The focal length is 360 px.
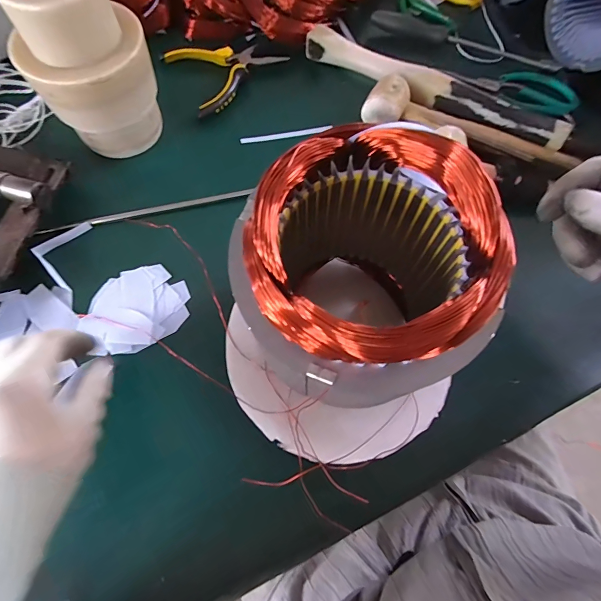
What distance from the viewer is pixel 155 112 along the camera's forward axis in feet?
1.287

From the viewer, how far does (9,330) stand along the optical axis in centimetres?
33.3

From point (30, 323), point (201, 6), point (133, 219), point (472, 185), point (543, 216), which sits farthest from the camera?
point (201, 6)

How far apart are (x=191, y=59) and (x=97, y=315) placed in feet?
1.147

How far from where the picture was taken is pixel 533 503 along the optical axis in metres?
0.404

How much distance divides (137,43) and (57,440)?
337mm

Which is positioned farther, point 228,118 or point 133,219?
point 228,118

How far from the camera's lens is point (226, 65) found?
0.463m

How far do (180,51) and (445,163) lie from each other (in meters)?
0.423

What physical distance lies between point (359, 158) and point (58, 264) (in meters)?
0.312

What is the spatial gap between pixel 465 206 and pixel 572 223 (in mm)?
101

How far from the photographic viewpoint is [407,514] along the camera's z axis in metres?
0.392

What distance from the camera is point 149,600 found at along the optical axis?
27.6 centimetres

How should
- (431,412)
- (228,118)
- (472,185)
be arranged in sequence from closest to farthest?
(472,185), (431,412), (228,118)

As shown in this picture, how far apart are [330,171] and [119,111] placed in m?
0.253

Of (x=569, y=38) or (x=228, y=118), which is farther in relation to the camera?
(x=569, y=38)

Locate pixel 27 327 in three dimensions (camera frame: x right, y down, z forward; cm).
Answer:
(-25.3, 2.5, 33.4)

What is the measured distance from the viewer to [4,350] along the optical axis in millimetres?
235

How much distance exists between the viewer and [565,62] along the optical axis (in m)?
0.513

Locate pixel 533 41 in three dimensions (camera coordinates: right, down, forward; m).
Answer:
(0.355, -0.396, 0.551)

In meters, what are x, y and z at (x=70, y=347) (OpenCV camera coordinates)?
(-0.160, 0.033, 0.252)

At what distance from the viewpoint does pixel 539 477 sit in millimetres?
464

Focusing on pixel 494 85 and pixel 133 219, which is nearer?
pixel 133 219
